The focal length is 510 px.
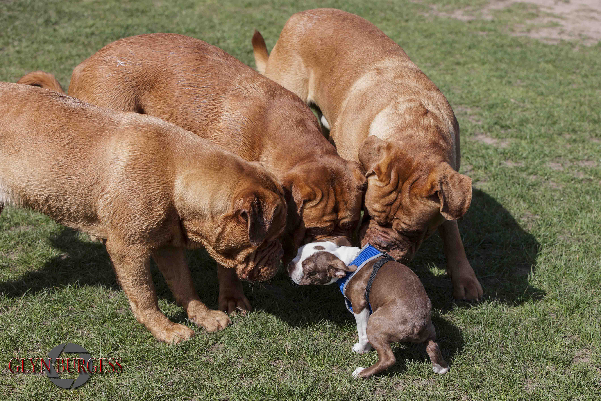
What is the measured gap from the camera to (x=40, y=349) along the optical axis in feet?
13.1

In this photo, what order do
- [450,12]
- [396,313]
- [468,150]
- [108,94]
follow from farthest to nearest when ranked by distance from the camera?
[450,12] > [468,150] > [108,94] > [396,313]

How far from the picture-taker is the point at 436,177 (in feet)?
12.9

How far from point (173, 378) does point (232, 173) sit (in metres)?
1.57

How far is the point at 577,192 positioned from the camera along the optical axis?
6445 mm

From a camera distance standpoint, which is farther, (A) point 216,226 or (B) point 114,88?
(B) point 114,88

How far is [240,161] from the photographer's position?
396 centimetres

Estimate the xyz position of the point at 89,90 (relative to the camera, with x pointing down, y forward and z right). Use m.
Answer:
(-1.02, 4.77, -1.96)

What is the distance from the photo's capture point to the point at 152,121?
163 inches

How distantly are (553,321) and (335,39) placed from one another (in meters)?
3.72

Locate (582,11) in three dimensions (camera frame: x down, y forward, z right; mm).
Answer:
(-5872, 15945, 8776)

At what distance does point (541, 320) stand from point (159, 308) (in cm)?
328

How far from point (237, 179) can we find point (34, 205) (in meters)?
1.64

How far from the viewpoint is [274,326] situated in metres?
4.34

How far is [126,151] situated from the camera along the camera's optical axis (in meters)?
3.87

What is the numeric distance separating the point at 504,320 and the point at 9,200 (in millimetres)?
4159

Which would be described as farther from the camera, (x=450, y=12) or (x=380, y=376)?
(x=450, y=12)

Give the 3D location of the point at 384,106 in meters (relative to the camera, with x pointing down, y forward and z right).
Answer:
(-0.89, 4.91, 0.80)

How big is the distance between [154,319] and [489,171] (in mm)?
4965

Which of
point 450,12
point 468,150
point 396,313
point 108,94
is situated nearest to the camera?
point 396,313

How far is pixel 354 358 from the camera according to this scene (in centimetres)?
403

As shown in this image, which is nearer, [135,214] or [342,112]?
[135,214]

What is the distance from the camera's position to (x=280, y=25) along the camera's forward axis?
12.4m
